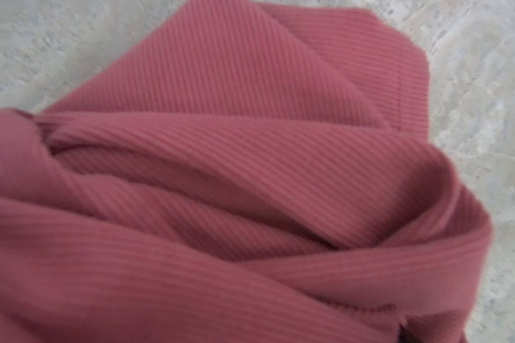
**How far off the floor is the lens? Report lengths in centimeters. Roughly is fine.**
10 cm

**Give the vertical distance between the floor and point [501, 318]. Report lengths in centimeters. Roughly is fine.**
0 cm

